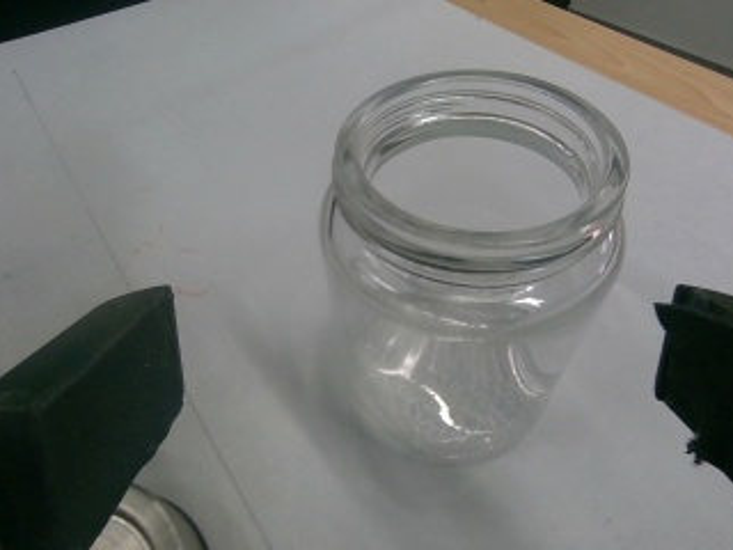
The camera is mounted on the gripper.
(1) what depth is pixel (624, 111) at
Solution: about 0.292 metres
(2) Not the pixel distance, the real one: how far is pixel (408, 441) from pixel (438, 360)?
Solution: about 0.033 metres
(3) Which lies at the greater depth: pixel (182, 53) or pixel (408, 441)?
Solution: pixel (182, 53)
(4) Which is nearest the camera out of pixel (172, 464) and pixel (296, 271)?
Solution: pixel (172, 464)
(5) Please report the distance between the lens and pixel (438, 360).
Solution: about 0.186 metres
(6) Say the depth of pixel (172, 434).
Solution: about 0.175 metres
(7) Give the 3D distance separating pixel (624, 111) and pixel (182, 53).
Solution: about 0.293 metres
